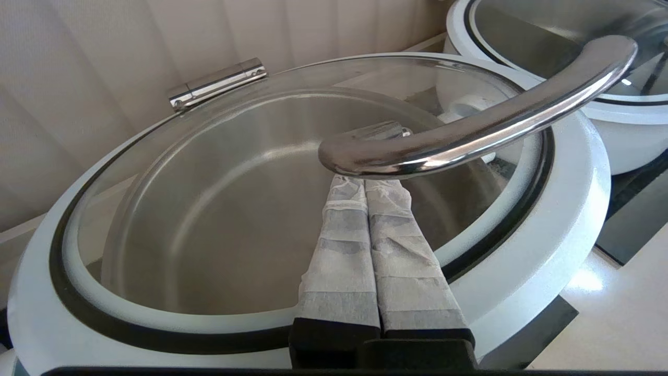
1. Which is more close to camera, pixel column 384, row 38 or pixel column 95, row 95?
pixel column 95, row 95
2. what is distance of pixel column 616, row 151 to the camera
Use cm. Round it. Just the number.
37
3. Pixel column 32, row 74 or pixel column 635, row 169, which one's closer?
pixel column 32, row 74
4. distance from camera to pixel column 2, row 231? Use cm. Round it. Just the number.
40
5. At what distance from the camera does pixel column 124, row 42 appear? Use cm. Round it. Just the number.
36
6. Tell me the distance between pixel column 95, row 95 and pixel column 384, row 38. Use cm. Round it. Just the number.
42
